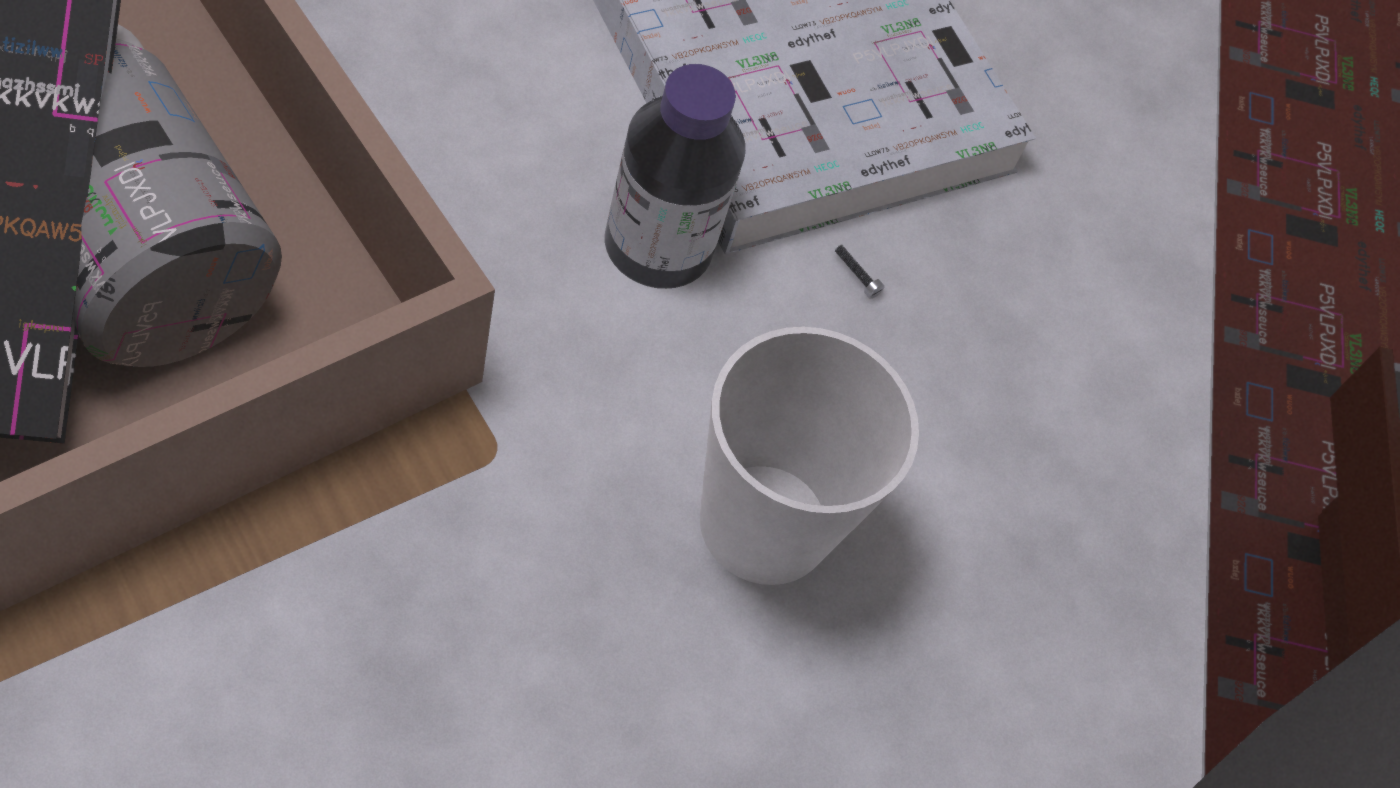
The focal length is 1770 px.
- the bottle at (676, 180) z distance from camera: 75.2 cm.
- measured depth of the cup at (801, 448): 76.3 cm.
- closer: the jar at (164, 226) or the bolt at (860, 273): The jar.
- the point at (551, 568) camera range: 74.0 cm.
